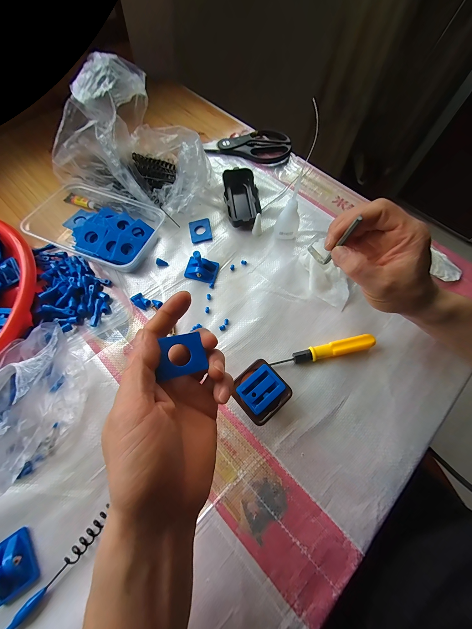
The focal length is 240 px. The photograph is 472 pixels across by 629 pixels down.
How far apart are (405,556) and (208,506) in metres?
0.233

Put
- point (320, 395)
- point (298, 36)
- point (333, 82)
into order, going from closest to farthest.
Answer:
point (320, 395) → point (298, 36) → point (333, 82)

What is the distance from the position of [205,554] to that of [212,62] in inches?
74.56

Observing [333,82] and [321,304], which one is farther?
[333,82]

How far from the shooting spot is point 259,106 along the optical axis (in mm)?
1384

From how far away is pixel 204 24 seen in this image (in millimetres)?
1138

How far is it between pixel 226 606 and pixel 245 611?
1.7 cm

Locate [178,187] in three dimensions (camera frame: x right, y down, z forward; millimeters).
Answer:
(-87, -192, 359)

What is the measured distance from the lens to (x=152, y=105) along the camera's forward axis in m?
0.524

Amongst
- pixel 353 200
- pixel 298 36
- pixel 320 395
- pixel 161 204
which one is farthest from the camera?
pixel 298 36

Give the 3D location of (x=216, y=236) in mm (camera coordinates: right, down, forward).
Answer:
(-30, -121, 371)

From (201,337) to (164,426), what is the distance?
0.075m

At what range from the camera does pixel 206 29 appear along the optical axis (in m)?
1.161

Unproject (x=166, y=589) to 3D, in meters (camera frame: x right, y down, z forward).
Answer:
(-0.039, 0.155, 0.134)

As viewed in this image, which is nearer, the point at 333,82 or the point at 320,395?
the point at 320,395

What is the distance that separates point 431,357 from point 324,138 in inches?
61.17

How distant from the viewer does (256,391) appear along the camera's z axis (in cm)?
26.0

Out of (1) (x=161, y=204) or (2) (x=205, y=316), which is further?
(1) (x=161, y=204)

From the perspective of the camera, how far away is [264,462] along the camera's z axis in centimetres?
25.2

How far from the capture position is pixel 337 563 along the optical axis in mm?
221

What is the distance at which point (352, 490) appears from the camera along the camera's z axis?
0.244 metres

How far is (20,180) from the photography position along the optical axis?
0.422m

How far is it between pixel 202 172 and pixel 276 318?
0.795 feet
